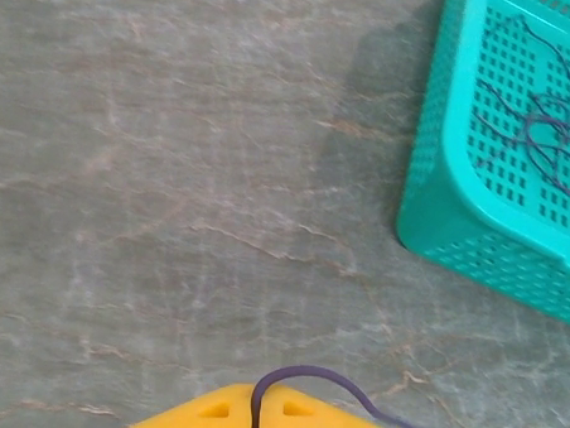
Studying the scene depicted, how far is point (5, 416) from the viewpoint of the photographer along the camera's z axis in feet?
0.67

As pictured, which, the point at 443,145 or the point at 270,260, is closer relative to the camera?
the point at 443,145

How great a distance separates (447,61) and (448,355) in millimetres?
168

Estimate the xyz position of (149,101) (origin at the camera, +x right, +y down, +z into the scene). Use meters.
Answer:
(-0.082, -0.068, 0.295)

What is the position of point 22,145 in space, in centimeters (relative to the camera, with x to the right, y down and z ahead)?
(-14.1, -3.7, 25.7)

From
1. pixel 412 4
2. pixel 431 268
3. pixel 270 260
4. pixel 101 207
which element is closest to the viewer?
pixel 101 207

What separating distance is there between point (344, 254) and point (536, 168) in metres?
0.18

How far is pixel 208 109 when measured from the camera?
0.31 meters

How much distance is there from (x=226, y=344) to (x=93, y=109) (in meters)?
0.15

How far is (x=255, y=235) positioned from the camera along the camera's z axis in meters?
0.28

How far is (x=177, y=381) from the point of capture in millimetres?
235

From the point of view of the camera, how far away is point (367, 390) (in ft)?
0.87

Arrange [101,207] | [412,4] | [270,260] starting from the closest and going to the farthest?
[101,207], [270,260], [412,4]

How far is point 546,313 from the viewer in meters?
0.33

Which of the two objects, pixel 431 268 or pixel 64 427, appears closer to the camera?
pixel 64 427

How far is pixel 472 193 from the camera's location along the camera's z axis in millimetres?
204

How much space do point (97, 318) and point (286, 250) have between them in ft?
0.36

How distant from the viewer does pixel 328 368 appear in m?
0.26

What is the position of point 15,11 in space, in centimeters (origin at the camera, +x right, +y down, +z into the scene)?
(-16.3, -12.2, 29.0)

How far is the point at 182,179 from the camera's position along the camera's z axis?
28.1cm

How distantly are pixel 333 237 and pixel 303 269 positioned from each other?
1.17 inches

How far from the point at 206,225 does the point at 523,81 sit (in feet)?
0.98

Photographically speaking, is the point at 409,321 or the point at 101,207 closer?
the point at 101,207
